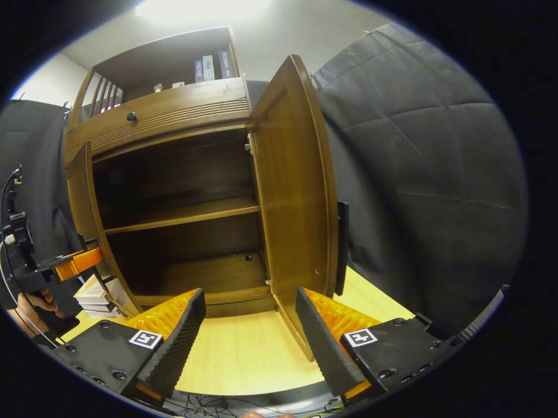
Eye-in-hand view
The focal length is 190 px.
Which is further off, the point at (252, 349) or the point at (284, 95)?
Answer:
The point at (252, 349).
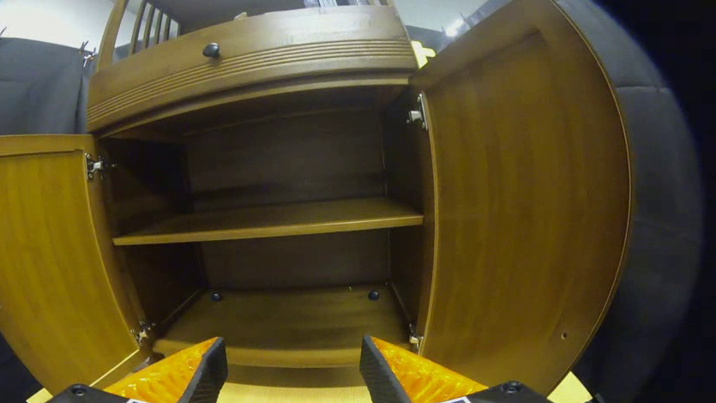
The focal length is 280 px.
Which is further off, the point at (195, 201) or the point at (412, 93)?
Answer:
The point at (195, 201).
